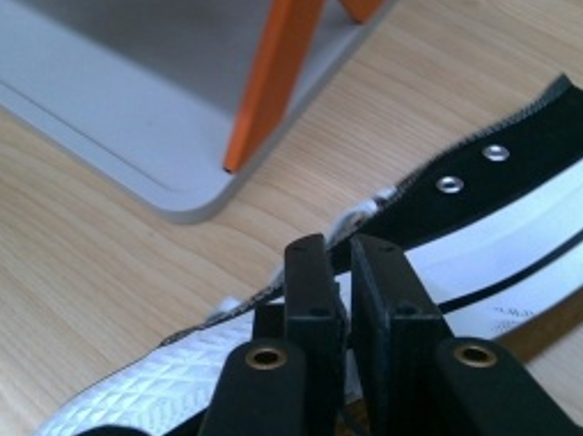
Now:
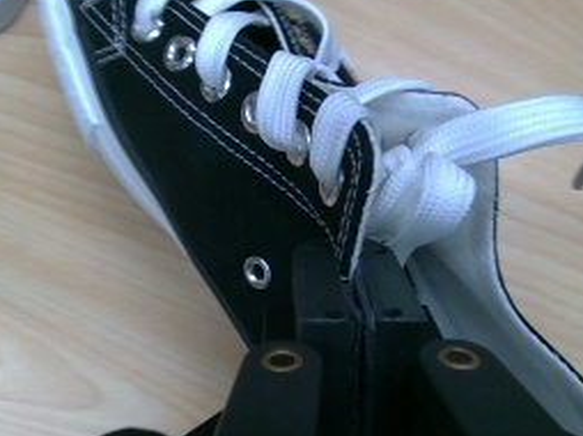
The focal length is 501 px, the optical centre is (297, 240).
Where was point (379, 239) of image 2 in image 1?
out of view
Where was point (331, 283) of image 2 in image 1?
on the gripper
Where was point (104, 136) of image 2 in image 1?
hidden
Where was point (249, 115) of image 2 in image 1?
hidden
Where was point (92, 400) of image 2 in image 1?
out of view
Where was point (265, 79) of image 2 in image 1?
hidden
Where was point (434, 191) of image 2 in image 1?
out of view
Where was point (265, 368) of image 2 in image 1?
on the gripper
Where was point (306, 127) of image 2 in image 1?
hidden
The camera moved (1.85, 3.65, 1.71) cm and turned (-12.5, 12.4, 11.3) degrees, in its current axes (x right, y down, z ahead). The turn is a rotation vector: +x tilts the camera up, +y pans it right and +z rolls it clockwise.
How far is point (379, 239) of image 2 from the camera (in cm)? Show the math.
In image 1: out of view, so can't triangulate
Depth by eye ≈ 11.2 cm
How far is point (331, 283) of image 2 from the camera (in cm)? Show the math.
In image 1: it moves with the camera, so can't triangulate
Depth by eye ≈ 9.1 cm
